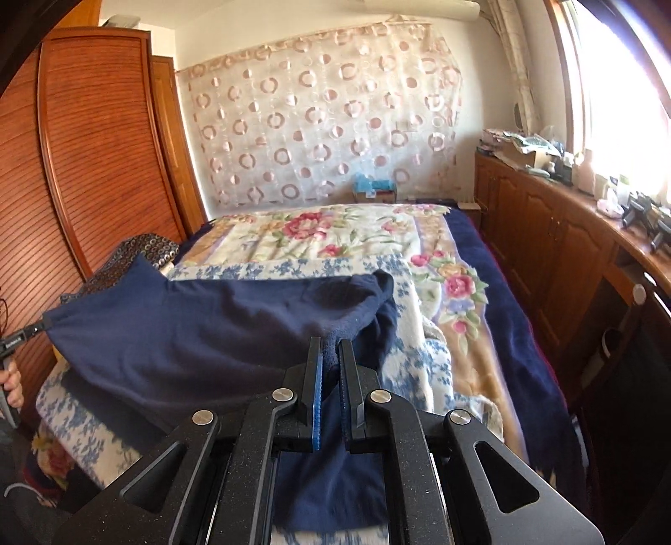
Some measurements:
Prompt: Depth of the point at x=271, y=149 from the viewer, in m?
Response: ~1.874 metres

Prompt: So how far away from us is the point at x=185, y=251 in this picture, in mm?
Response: ~1100 millimetres

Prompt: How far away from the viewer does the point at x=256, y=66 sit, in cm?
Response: ~145.2 centimetres

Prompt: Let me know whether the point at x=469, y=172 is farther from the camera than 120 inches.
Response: no

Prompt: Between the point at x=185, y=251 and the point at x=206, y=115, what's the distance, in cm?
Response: ~144.1 centimetres

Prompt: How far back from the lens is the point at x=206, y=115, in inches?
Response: ~67.0 inches

